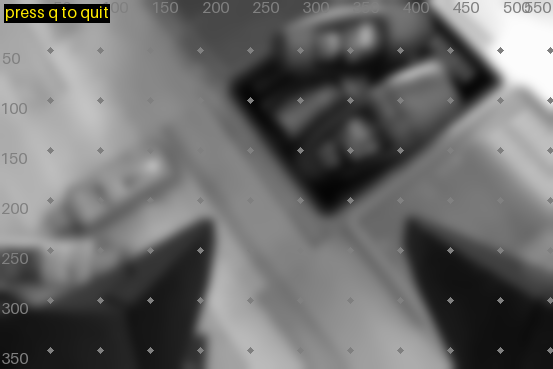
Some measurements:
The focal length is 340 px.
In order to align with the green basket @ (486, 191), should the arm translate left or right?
Right
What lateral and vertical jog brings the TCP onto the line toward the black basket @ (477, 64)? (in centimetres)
Right: 12.1 cm, up: 4.8 cm
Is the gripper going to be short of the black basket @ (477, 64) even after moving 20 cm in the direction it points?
Nope
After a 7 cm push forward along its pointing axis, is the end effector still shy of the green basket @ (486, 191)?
Yep
